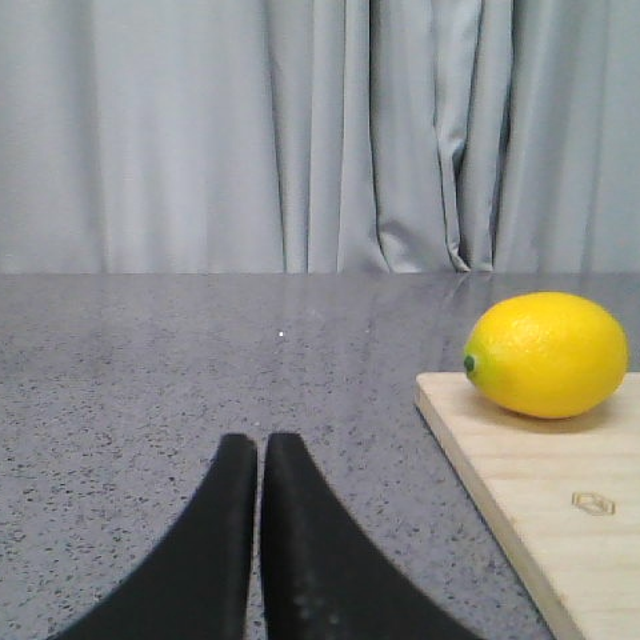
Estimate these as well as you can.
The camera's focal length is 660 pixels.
Is the lemon to the right of the robot's fingers?
1. No
2. Yes
=> 2
Which horizontal side of the bamboo cutting board @ column 579, row 496 does the robot's hand occupy in the photo?
1. left
2. right
=> 1
On screen, must the bamboo cutting board @ column 579, row 496 move down or up to reach the lemon?
1. up
2. down
=> 1
